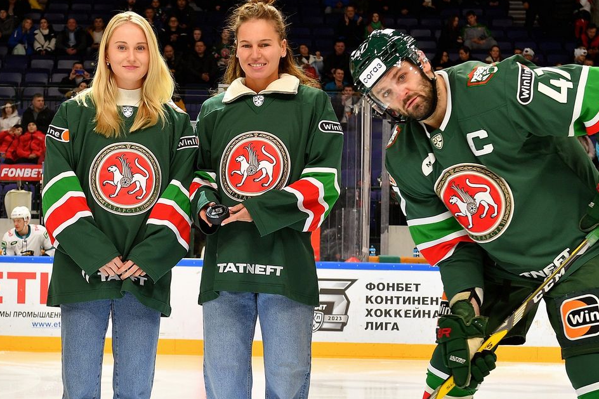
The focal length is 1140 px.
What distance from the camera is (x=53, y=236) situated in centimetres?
334

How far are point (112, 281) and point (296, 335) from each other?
0.56 meters

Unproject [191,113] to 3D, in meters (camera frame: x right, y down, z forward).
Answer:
(-1.15, -0.91, 12.10)

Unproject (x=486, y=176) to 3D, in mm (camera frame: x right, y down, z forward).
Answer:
(510, -63, 3194)

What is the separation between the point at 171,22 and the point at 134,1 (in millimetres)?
1425

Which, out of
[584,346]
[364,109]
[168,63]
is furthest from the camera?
[168,63]

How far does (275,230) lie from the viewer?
331 centimetres

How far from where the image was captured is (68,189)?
332 centimetres

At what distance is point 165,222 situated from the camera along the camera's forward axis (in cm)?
335

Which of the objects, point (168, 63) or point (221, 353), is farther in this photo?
point (168, 63)

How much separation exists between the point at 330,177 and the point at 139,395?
865mm

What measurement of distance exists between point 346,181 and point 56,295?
625cm

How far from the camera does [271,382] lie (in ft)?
10.9

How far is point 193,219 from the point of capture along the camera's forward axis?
11.5 ft

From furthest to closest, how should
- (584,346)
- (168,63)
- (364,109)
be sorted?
(168,63)
(364,109)
(584,346)

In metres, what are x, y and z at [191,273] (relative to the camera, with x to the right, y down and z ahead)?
(-0.94, 0.64, 9.86)

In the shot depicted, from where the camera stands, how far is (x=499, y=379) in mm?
8421

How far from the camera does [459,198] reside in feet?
10.6

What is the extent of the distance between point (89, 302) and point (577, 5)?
50.5 feet

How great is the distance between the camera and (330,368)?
9031 millimetres

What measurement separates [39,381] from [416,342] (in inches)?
150

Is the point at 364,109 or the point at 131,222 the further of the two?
the point at 364,109

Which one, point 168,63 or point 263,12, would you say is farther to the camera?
point 168,63
